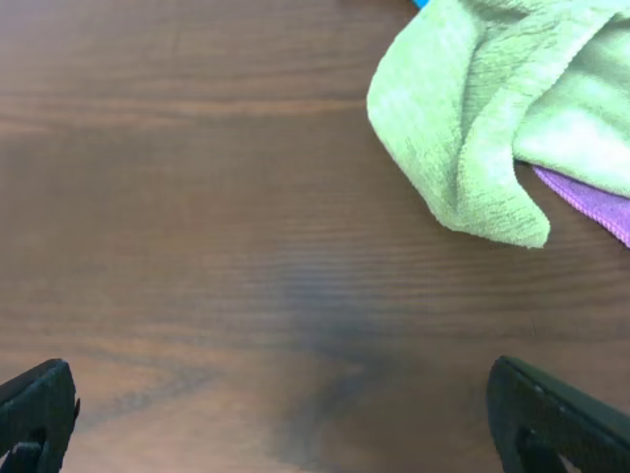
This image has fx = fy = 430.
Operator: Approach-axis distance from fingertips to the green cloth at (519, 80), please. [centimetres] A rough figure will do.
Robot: roughly 15 cm
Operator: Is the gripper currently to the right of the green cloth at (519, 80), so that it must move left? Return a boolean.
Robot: false
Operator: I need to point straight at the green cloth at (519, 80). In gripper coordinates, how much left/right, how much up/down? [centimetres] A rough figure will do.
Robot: right: 12 cm; up: 5 cm
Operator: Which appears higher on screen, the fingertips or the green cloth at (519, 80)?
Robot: the green cloth at (519, 80)
